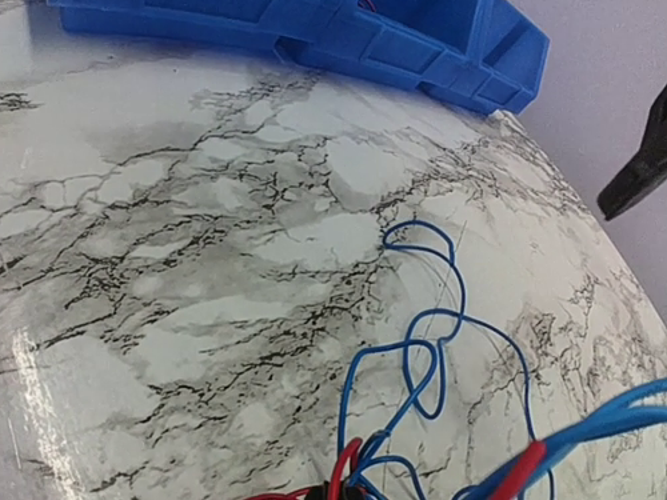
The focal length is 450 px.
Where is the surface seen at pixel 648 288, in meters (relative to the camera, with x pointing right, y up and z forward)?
(0.418, -0.046, 0.495)

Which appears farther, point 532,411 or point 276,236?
point 532,411

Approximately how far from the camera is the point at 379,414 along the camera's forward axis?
0.150m

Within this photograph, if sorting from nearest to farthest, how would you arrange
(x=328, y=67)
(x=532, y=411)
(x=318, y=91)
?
(x=532, y=411) → (x=318, y=91) → (x=328, y=67)

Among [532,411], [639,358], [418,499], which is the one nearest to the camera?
[418,499]

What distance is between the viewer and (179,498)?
9.9 centimetres

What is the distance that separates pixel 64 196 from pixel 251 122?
4.16 inches

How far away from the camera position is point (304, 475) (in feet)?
0.398

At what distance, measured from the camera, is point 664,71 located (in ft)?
1.458

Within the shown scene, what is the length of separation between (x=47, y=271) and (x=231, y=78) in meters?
0.155

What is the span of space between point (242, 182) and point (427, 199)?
123 mm

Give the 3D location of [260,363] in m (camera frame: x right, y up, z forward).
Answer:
(-0.023, -0.036, 0.138)

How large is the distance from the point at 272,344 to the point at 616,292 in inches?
15.21

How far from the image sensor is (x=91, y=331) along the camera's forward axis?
113 millimetres

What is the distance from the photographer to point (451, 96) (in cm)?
39.3

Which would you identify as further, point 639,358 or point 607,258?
point 607,258

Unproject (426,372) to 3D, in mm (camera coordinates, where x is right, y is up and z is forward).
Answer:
(38, -49, 175)

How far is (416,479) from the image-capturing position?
14.0 centimetres

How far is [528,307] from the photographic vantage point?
0.257m

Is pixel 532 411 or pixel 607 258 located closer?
pixel 532 411

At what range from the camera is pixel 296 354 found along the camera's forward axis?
0.484 ft

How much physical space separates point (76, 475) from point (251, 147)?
155 mm

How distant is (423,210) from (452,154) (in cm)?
10.4
